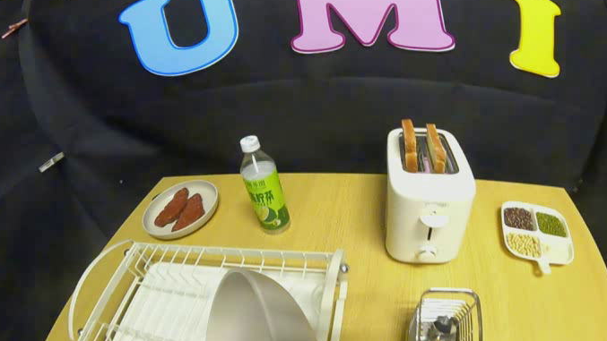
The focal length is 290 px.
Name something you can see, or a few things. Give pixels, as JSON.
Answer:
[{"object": "plate", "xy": [264, 330]}]

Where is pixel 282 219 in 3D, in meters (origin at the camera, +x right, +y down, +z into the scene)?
(-0.038, 0.103, 0.534)

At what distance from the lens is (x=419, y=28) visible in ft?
1.71

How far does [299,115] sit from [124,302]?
58.8cm

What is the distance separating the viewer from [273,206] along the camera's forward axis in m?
0.51

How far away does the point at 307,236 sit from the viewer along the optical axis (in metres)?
0.53

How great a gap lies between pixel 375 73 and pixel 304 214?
381mm

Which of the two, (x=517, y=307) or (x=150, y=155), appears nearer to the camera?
(x=517, y=307)

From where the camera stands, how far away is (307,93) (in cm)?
64.8

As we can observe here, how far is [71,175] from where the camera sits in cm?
78.1

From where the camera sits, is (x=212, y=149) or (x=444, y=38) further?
(x=212, y=149)

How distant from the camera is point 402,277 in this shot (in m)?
0.41

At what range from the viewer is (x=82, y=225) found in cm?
81.8

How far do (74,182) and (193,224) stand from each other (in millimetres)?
615

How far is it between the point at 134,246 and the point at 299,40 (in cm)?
56.7

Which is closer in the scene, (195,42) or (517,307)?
(517,307)

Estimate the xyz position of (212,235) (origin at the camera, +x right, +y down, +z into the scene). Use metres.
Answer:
(-0.186, 0.146, 0.565)

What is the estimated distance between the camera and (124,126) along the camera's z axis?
76.1cm
